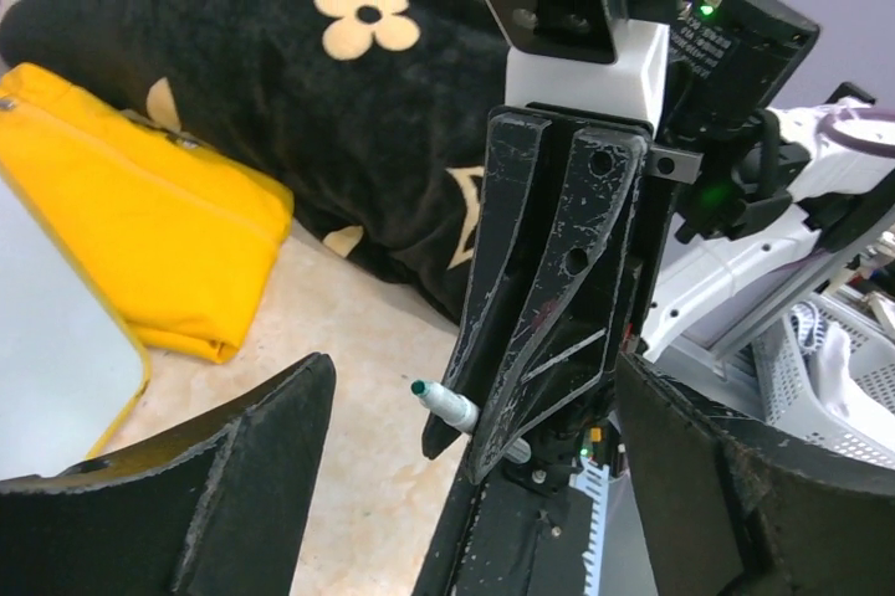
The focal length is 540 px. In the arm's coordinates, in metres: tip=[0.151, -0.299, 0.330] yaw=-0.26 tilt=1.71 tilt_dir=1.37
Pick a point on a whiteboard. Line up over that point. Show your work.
Whiteboard: pixel (40, 359)
Where the gripper would land: (452, 399)
Error right in the image ≈ -0.193 m
Error up in the image ≈ 0.118 m
Image right, in the arm's axes = (cos(yaw), sin(yaw)) = (cos(-0.26), sin(-0.26)) = (0.966, -0.257)
Image up, in the arm's axes = (-sin(yaw), cos(yaw)) = (0.257, 0.966)
Move = error right · image right + error up · image up = -0.193 · (0.966, -0.257) + 0.118 · (0.257, 0.966) = (-0.156, 0.164) m
Target = tip + move = (0.151, -0.299) + (-0.156, 0.164) = (-0.005, -0.135) m
Length of the move = √((-0.156)² + 0.164²) = 0.226 m
Lined up before the move (within 0.02 m)? 0.226 ≥ 0.02, so no
